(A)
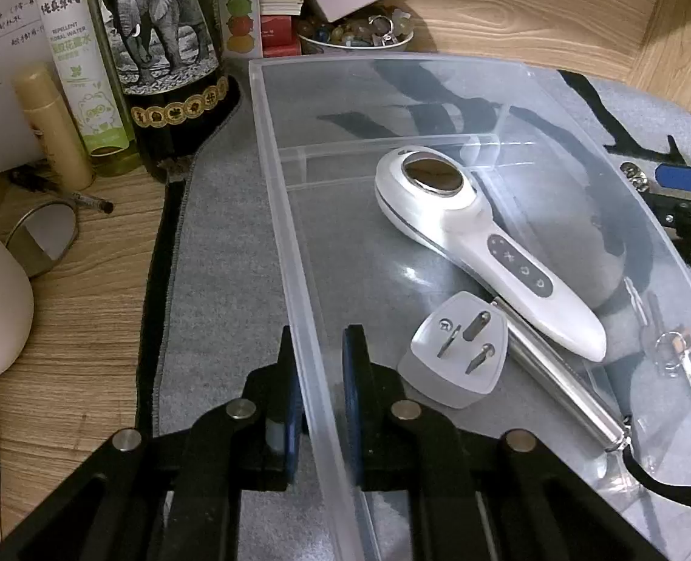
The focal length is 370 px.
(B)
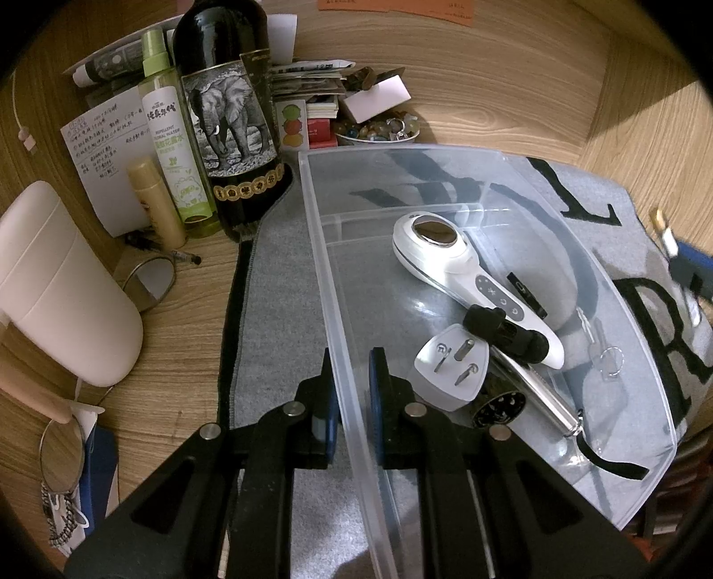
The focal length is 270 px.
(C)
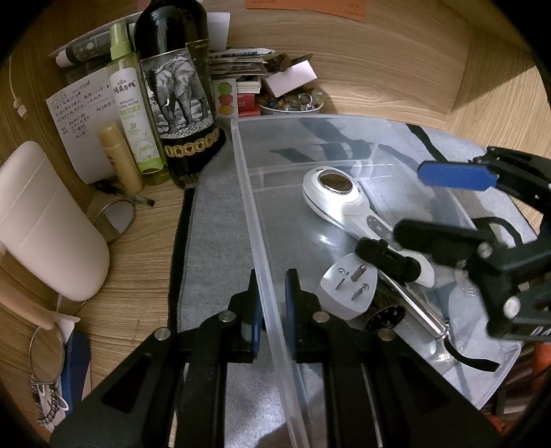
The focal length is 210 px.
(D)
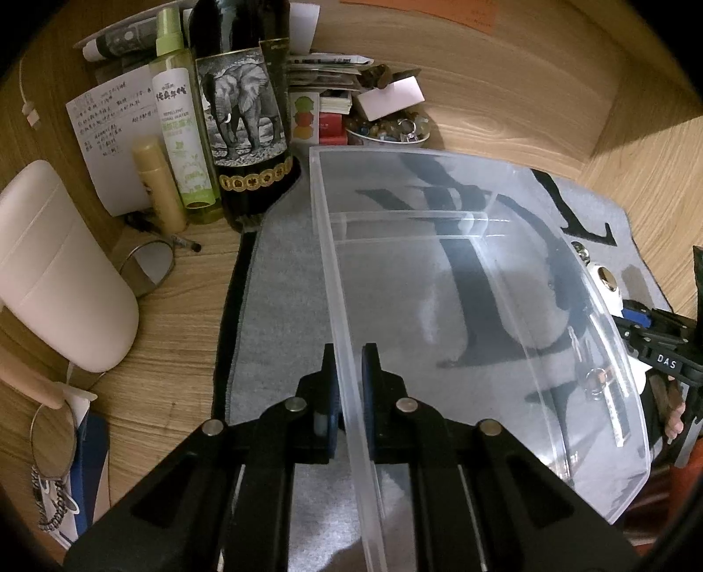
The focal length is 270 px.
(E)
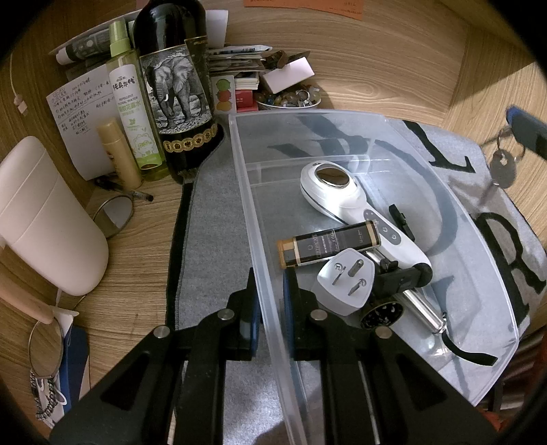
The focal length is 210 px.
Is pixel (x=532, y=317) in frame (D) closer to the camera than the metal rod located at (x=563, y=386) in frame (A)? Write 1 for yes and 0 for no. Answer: 0
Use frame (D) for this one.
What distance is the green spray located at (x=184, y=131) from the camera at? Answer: 6 in
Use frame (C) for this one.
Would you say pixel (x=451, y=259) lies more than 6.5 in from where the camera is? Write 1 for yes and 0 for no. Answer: 0
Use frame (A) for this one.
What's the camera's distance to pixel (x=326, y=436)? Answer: 3 in
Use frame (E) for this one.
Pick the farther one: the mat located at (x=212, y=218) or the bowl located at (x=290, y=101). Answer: the bowl
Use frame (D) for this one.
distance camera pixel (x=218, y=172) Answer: 7 in
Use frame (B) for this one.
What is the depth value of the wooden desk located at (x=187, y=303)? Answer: 8 in
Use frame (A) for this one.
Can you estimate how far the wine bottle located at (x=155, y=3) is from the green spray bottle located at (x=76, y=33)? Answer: 3 in
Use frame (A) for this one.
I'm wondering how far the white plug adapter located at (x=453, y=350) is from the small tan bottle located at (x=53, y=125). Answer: 10 in
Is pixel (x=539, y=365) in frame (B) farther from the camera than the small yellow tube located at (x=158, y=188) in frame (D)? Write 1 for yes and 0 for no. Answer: 0
